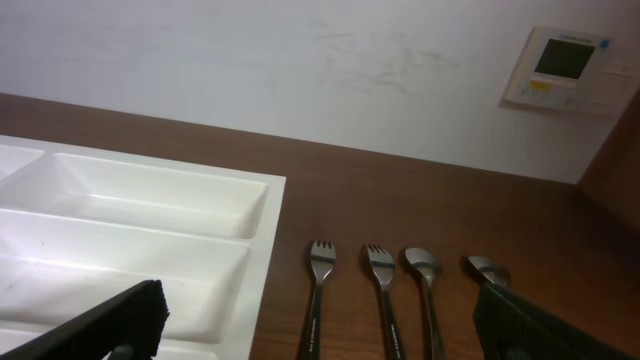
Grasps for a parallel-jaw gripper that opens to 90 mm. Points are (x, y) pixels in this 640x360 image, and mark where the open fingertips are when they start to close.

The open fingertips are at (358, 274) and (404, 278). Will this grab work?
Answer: Yes

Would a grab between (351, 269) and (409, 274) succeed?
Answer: Yes

